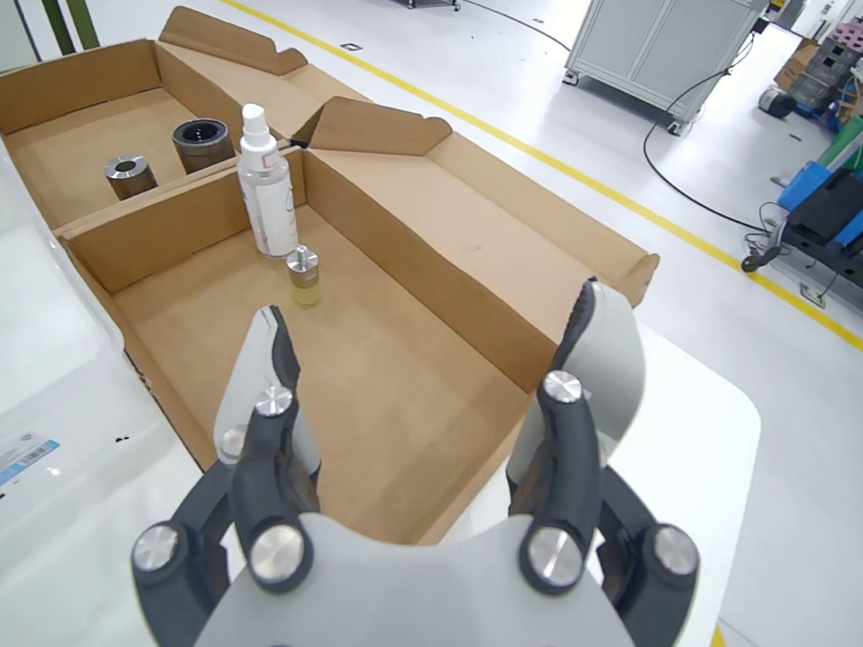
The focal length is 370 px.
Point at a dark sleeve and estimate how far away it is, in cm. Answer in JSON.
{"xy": [199, 144], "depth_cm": 34.2}
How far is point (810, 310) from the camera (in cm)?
149.1
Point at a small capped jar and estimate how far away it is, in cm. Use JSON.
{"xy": [304, 277], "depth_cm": 31.0}
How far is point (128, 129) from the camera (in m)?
0.45
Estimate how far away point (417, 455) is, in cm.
27.5
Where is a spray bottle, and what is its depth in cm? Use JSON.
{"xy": [269, 191], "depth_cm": 30.4}
